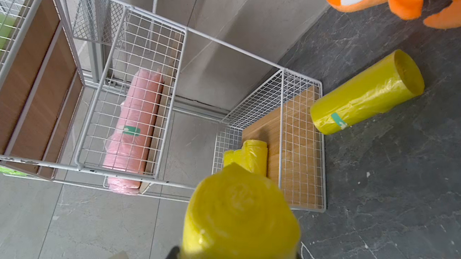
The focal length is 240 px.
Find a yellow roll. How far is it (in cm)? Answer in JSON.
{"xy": [240, 227], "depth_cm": 7.2}
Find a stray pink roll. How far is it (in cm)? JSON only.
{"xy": [127, 130], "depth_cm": 30.2}
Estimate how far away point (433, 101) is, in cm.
24.9
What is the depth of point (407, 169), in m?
0.257
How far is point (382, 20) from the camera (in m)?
0.328
